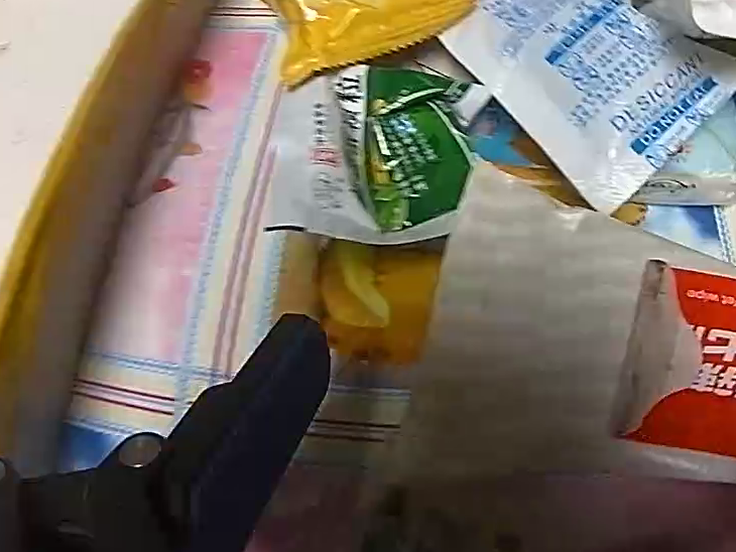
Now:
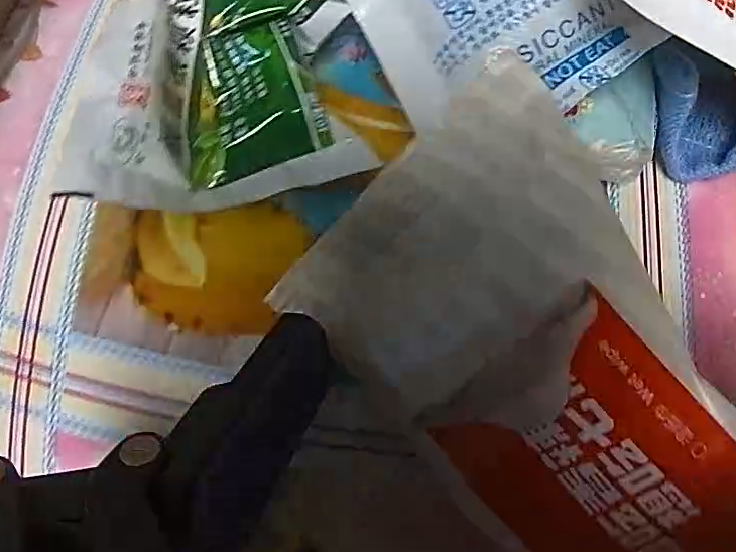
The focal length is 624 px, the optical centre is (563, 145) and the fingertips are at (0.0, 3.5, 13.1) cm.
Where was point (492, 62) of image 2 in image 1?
[619, 113]
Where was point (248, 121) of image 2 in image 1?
[425, 177]
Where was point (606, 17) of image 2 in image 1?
[698, 69]
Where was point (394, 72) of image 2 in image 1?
[536, 132]
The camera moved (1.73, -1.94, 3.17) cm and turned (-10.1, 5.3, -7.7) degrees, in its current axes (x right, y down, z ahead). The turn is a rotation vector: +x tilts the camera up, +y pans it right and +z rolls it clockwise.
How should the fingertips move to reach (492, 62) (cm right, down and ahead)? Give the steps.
Same point in image 1: (619, 113)
Lens distortion: small
Without the rotation = (619, 113) rotated by (10.1, -5.3, 7.7) degrees = (573, 5)
Parallax in x = 573 - 492 = 81 px
Pixels from centre = 573 - 563 = 10 px
Depth = (focal length * move right - pixels from centre * move ahead) / parallax = (624 * 1.73 - 10 * 3.17) / 81 = (1079.52 - 31.7) / 81 = 1047.82 / 81 = 12.9 cm
Right of the camera = (x - centre x) * depth / focal length = (492 - 563) * 12.9 / 624 = -1.5 cm
Down from the camera = (y - centre y) * depth / focal length = (62 - 145) * 12.9 / 624 = -1.7 cm
From the fingertips = (right, down, depth) - fingertips = (-1.5, -1.7, 12.9) - (0.0, 3.5, 13.1) = (-1.5, -5.2, -0.2) cm
Would closing now pinch that exact spot? no
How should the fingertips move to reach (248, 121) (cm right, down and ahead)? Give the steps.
Same point in image 1: (425, 177)
Lens distortion: too large to triangulate
Estimated depth ≈ 11.7 cm
Right of the camera ≈ -6.5 cm
Down from the camera ≈ -0.5 cm
From the fingertips = (right, down, depth) - fingertips = (-6.5, -0.5, 11.7) - (0.0, 3.5, 13.1) = (-6.5, -4.0, -1.4) cm
Would closing now pinch that exact spot? no
